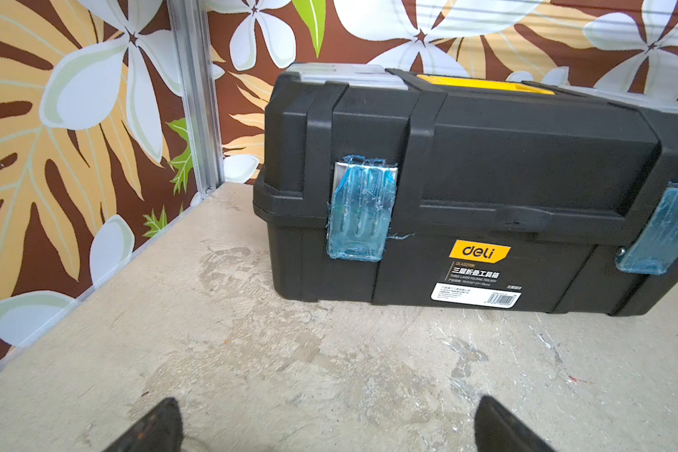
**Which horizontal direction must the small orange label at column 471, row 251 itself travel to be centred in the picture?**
left

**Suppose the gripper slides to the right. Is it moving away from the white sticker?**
no

